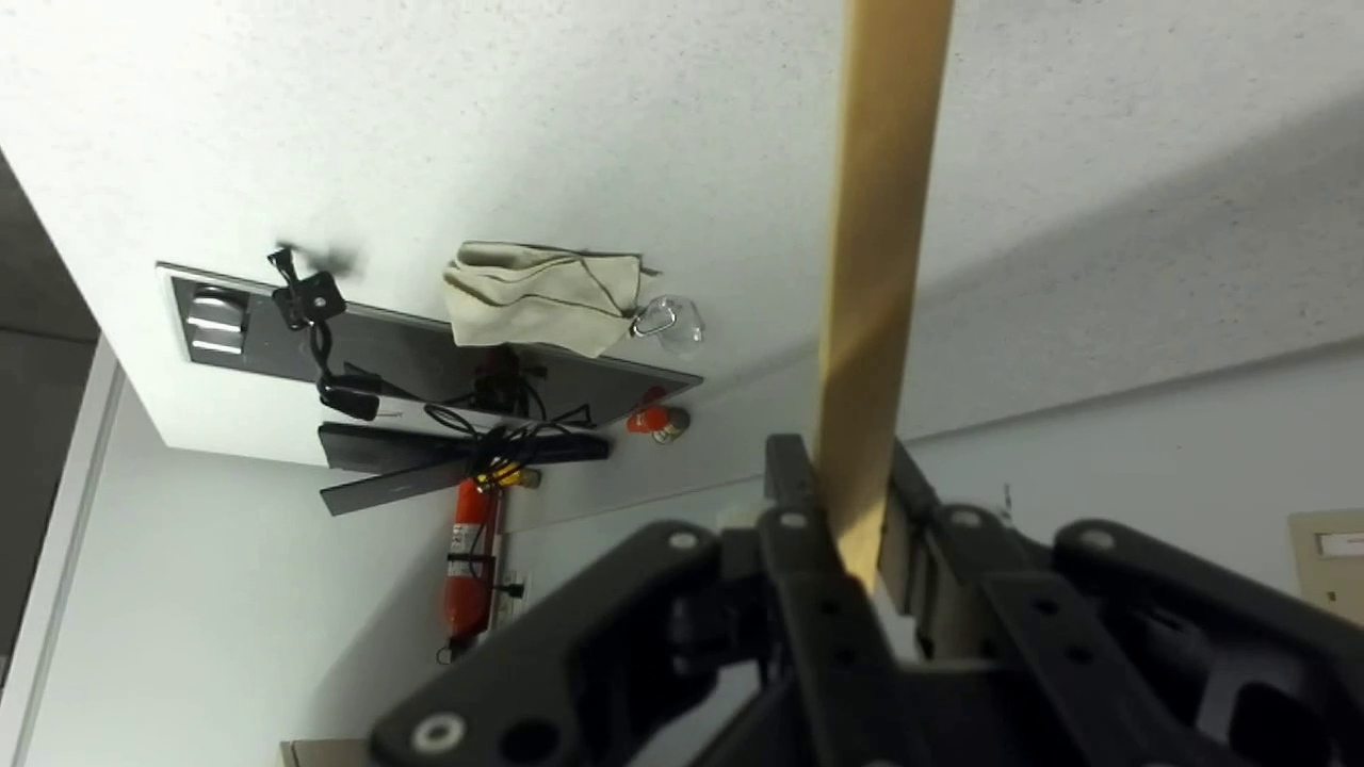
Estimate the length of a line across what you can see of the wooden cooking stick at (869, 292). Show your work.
Physical size ≈ 1.4 cm
Edge pixels: (826, 288), (913, 297)
Size in pixels = √((913 - 826)² + (297 - 288)²) = 87 px
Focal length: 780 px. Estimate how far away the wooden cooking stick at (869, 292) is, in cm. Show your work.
Depth = focal length × physical size / size in pixels = 780 × 1.4 / 87 = 12.6 cm
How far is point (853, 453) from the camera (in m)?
0.14
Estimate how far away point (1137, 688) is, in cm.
8.2
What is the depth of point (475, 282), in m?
0.59
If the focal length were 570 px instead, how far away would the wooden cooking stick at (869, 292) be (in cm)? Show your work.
Depth = focal length × physical size / size in pixels = 570 × 1.4 / 87 = 9.2 cm
